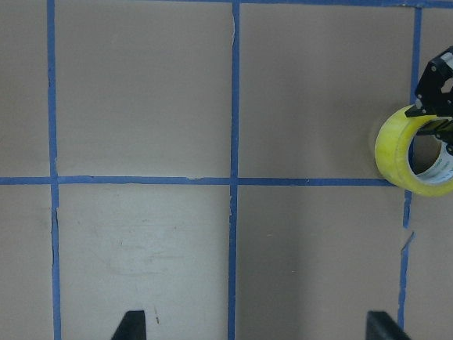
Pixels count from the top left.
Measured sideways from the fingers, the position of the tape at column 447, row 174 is 27 cm right.
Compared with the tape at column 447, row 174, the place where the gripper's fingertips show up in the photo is lower.
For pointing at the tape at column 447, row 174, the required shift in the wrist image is up.
